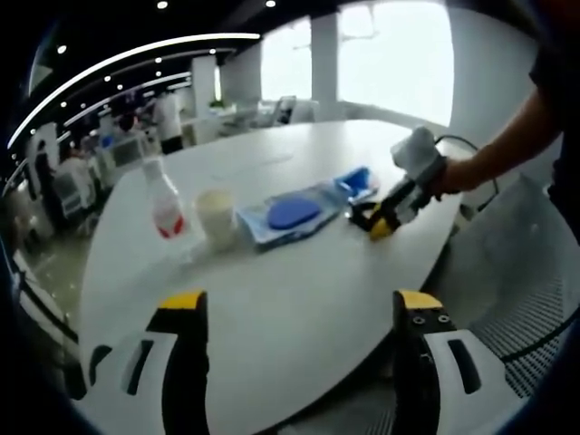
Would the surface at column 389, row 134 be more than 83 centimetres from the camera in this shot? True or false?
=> true
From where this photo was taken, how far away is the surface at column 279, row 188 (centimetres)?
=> 48.6
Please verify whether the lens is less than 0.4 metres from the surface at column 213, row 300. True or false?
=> true
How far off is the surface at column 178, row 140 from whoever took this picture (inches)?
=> 87.9
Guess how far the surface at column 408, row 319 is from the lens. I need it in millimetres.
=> 72
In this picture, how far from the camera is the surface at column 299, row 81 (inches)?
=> 118.4
